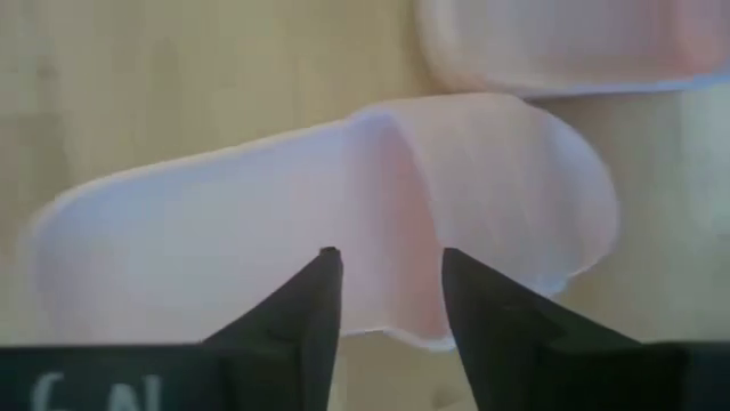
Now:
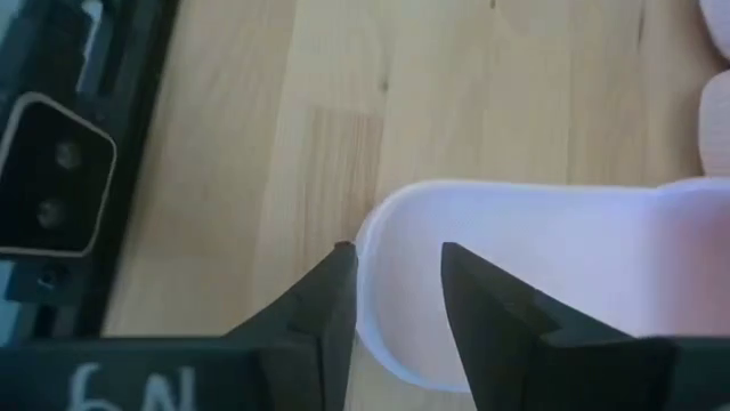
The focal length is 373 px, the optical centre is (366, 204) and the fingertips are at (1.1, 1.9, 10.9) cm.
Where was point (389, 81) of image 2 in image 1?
[50, 66]
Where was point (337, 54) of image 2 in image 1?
out of view
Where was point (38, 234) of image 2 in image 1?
out of view
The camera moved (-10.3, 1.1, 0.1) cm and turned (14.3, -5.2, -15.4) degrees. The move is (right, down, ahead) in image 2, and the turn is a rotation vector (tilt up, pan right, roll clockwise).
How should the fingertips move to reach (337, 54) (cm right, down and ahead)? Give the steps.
In image 1: out of view, so can't triangulate
Depth by eye ~ 17.2 cm
Right of the camera = (x - centre x) * depth / focal length = (337 - 366) * 17.2 / 373 = -1.3 cm
Down from the camera = (y - centre y) * depth / focal length = (54 - 204) * 17.2 / 373 = -6.9 cm
Offset = (right, down, depth) - fingertips = (-1.3, -6.9, 17.2) - (1.1, 1.9, 10.9) = (-2.4, -8.8, 6.3) cm
Is that point where the fingertips would close? no
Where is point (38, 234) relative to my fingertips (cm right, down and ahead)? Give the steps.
In image 1: out of view, so can't triangulate
Depth by eye ~ 10.8 cm
Right of the camera = (x - centre x) * depth / focal length = (38 - 366) * 10.8 / 373 = -9.5 cm
Down from the camera = (y - centre y) * depth / focal length = (234 - 204) * 10.8 / 373 = 0.9 cm
Offset = (right, down, depth) - fingertips = (-9.5, 0.9, 10.8) - (1.1, 1.9, 10.9) = (-10.6, -1.0, -0.1) cm
Is that point where the fingertips would close? no
